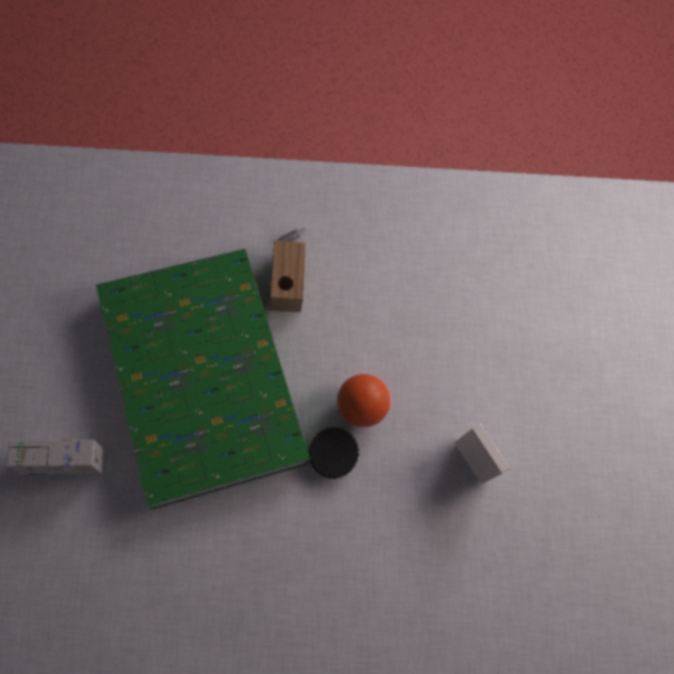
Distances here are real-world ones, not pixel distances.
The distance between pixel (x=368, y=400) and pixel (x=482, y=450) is 12 centimeters.
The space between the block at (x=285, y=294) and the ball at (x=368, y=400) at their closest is 10 centimeters.
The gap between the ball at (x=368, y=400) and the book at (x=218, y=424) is 4 centimeters.
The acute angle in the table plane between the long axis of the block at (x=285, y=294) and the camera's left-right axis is 89°.
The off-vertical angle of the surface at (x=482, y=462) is 0°.
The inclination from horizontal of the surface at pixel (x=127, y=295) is 0°.
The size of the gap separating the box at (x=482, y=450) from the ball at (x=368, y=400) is 8 centimeters.
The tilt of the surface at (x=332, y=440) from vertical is 90°.
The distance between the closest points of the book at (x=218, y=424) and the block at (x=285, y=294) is 1 centimeter.
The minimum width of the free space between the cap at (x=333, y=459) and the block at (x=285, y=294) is 14 centimeters.
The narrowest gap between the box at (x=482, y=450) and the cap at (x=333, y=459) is 11 centimeters.
